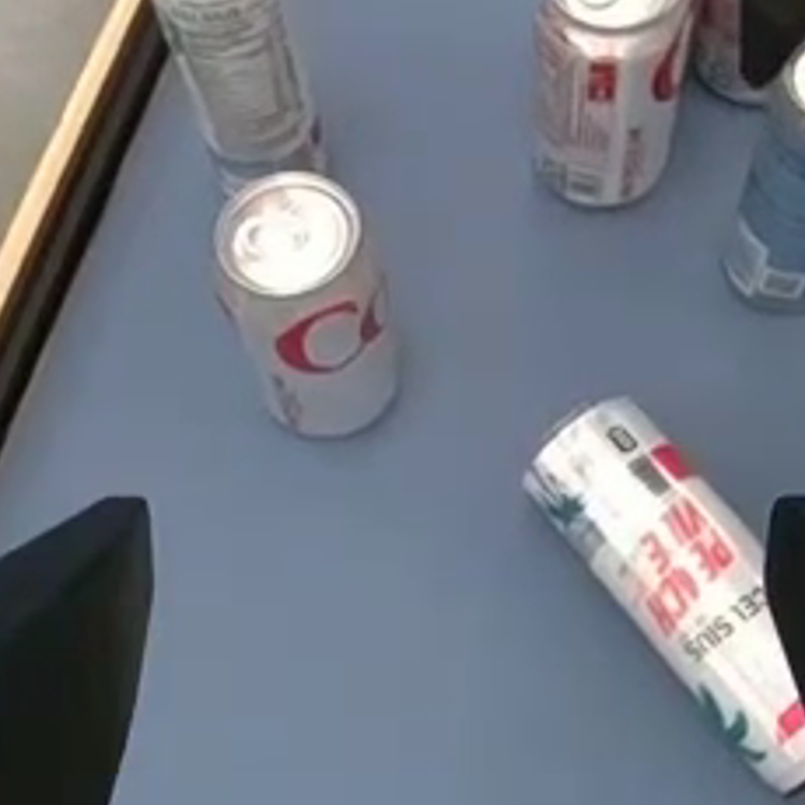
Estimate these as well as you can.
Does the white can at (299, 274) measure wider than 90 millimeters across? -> No
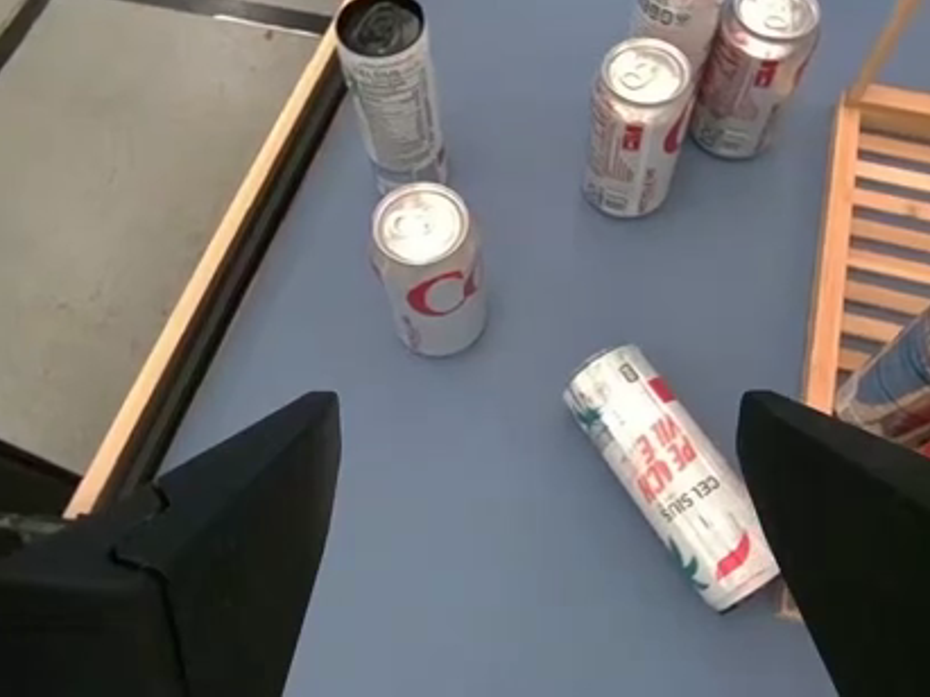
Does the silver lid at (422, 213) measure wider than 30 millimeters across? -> Yes
